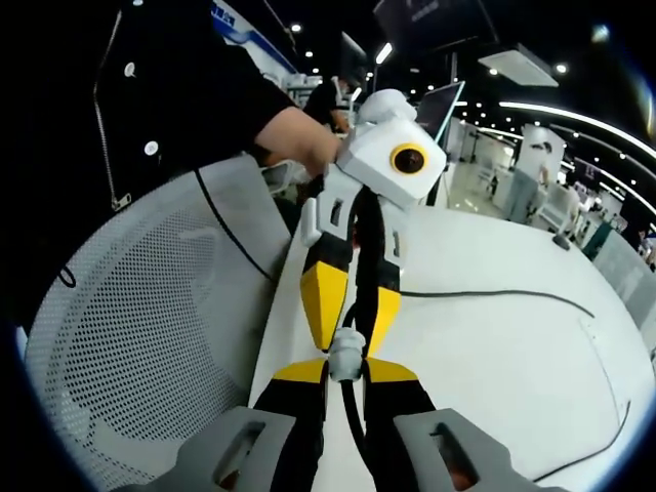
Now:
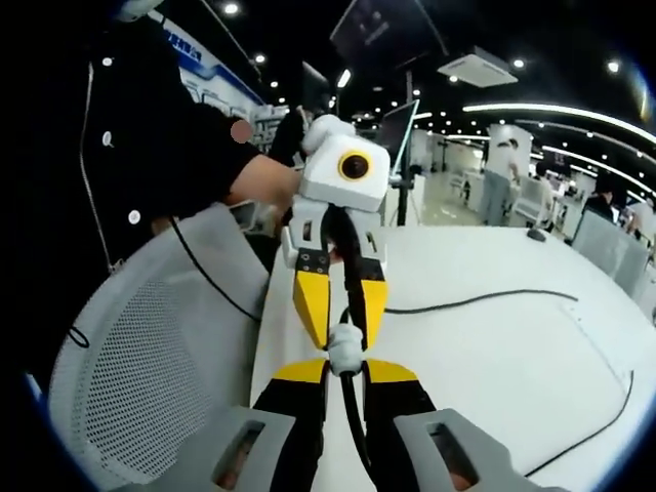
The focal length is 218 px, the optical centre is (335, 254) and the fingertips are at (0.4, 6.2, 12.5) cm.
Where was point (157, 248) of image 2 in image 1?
[170, 193]
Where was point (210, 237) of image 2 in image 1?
[233, 187]
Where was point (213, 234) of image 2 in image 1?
[237, 185]
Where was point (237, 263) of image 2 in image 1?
[259, 219]
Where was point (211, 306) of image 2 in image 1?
[227, 260]
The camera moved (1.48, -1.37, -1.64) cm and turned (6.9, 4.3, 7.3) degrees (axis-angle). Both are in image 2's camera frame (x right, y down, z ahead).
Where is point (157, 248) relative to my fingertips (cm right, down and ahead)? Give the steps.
In image 1: (170, 193)
Lens distortion: too large to triangulate
Depth ≈ 17.9 cm
Right of the camera ≈ -19.5 cm
Down from the camera ≈ -0.7 cm
From the fingertips = (right, down, depth) - fingertips = (-19.5, -0.7, 17.9) - (0.4, 6.2, 12.5) = (-19.9, -6.9, 5.4) cm
Between the fingers? no
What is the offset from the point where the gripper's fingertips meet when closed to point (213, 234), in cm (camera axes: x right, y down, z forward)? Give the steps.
In image 1: (237, 185)
Lens distortion: too large to triangulate
Depth ≈ 28.8 cm
Right of the camera ≈ -18.2 cm
Down from the camera ≈ -3.1 cm
From the fingertips = (right, down, depth) - fingertips = (-18.2, -3.1, 28.8) - (0.4, 6.2, 12.5) = (-18.6, -9.3, 16.3) cm
Between the fingers? no
